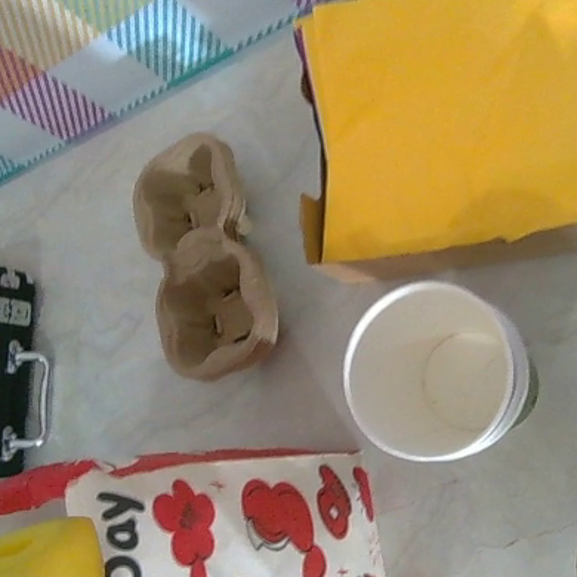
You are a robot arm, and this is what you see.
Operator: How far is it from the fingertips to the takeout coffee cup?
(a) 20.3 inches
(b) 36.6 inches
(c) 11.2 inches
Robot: c
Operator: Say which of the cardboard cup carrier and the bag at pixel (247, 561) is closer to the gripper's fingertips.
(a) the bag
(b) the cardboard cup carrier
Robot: a
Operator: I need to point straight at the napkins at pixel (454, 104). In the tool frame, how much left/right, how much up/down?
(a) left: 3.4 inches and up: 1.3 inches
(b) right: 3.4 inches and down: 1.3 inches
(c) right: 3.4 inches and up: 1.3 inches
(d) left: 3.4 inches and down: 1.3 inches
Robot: c
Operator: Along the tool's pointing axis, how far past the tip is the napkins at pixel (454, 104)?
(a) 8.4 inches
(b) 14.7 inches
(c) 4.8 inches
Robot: b
